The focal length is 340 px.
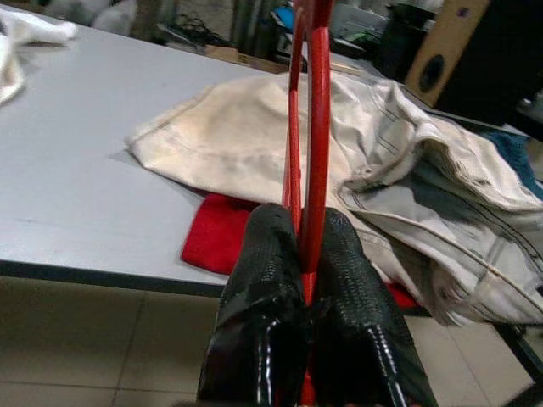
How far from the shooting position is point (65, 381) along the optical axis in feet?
2.71

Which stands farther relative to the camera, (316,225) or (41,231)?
(41,231)

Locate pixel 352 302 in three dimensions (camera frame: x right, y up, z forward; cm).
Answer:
(1.4, -1.8, 6.0)

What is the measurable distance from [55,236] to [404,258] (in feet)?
0.88

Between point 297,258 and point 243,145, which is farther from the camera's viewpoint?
point 243,145

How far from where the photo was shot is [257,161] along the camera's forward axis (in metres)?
0.35

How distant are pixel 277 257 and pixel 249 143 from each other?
0.34m

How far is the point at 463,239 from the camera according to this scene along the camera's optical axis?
323mm

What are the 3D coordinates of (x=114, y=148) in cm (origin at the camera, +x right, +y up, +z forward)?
(-16.2, 5.4, 35.6)

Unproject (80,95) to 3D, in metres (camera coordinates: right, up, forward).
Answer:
(-0.243, 0.135, 0.440)

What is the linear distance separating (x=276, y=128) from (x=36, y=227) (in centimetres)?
25.4

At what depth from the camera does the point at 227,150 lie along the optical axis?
39.5 centimetres

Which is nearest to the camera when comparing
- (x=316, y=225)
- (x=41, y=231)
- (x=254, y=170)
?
(x=316, y=225)

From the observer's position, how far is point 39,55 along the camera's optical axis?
1.692 ft

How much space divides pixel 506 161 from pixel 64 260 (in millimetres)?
557

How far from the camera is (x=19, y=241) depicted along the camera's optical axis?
232mm

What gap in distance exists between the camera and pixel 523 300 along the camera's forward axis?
25.7cm

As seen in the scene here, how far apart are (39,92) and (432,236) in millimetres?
461

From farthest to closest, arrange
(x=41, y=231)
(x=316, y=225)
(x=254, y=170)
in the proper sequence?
(x=254, y=170) > (x=41, y=231) > (x=316, y=225)

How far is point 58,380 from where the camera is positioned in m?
0.83

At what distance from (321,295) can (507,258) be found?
1.143 feet

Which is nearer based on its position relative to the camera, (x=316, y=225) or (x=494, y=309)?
(x=316, y=225)

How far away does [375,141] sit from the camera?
0.39 metres
